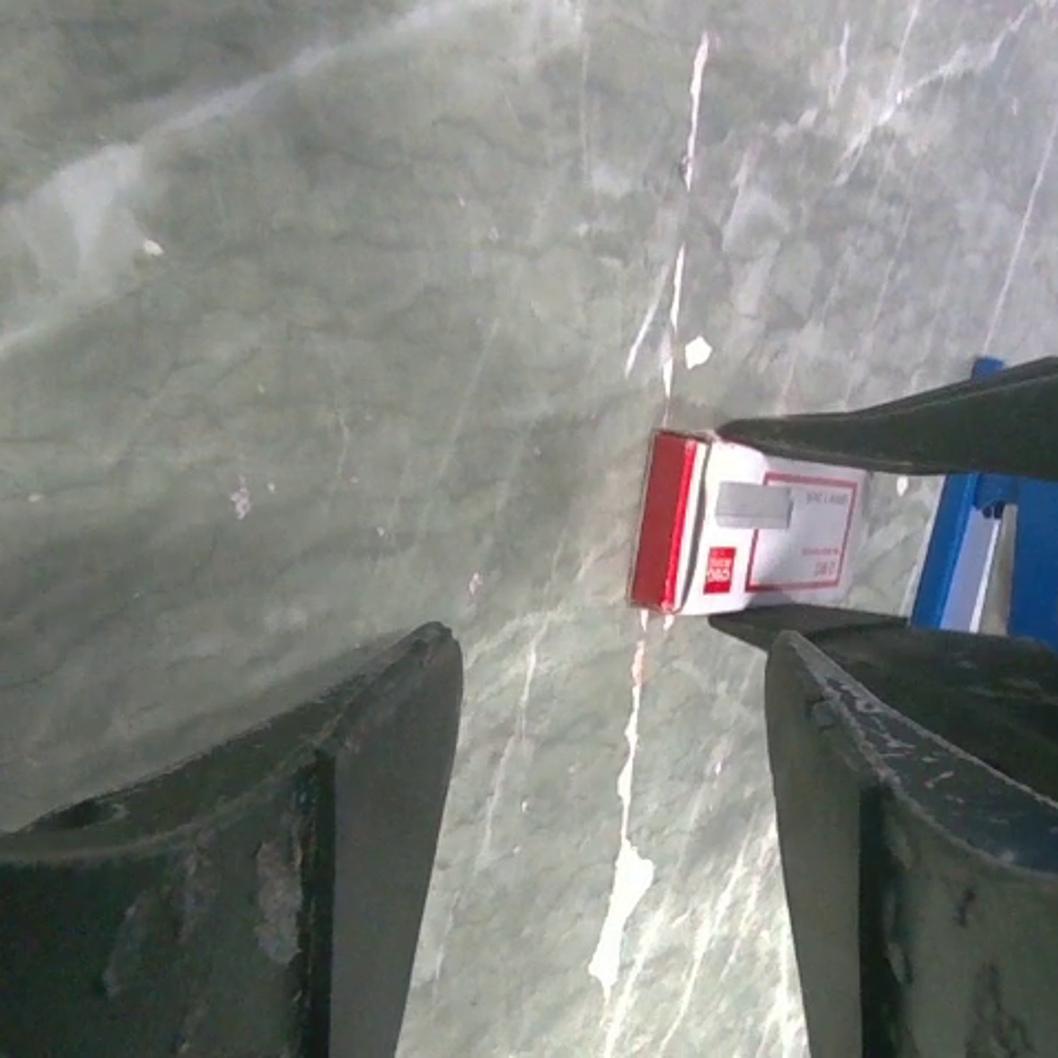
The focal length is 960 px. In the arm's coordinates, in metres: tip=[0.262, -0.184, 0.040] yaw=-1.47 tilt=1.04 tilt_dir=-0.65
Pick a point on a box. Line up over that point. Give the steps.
Box: pixel (750, 516)
Where the gripper would land: (466, 605)
Error right in the image ≈ 0.066 m
Error up in the image ≈ 0.009 m
Image right, in the arm's axes = (cos(yaw), sin(yaw)) = (cos(-1.47), sin(-1.47)) = (0.101, -0.995)
Image up, in the arm's axes = (-sin(yaw), cos(yaw)) = (0.995, 0.101)
Move = error right * image right + error up * image up = 0.066 * (0.101, -0.995) + 0.009 * (0.995, 0.101) = (0.016, -0.065) m
Goal = tip + move = (0.262, -0.184) + (0.016, -0.065) = (0.278, -0.249) m
Length of the move = sqrt(0.016^2 + (-0.065)^2) = 0.067 m
Lined up before moving (within 0.02 m)? 0.067 >= 0.02, so no
